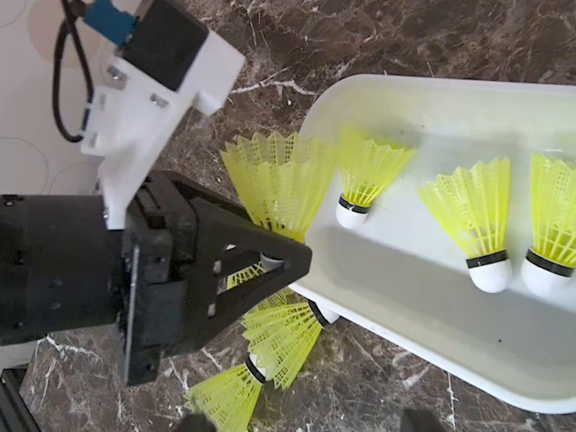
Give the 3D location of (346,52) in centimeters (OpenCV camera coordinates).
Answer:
(6.1, -15.7, 42.8)

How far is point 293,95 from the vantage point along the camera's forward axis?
462 mm

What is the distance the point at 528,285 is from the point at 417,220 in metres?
0.094

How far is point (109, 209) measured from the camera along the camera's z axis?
183 millimetres

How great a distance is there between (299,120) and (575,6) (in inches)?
10.01

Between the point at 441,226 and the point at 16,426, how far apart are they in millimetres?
683

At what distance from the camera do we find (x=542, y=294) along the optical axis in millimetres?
273

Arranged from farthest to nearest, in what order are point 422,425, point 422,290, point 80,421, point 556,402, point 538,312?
1. point 80,421
2. point 422,290
3. point 538,312
4. point 556,402
5. point 422,425

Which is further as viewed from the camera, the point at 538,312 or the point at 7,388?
the point at 7,388

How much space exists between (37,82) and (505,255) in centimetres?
69.4

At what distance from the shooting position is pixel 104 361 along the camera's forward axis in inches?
22.51

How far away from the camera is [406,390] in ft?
1.047

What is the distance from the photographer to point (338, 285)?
36.2 cm

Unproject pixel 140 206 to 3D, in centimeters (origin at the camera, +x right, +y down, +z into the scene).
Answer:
(-6.4, -0.5, 19.2)

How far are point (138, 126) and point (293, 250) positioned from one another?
9.8 centimetres

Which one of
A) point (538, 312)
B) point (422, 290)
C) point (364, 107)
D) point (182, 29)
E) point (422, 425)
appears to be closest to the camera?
point (422, 425)

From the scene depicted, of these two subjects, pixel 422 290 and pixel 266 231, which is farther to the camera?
pixel 422 290

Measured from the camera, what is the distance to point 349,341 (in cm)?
35.6

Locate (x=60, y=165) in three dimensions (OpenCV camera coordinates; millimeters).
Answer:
(-372, -80, 721)

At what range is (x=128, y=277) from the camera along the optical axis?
0.599 ft

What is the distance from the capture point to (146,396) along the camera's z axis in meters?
0.503

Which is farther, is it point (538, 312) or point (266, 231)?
point (538, 312)

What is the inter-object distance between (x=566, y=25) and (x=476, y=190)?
0.143m
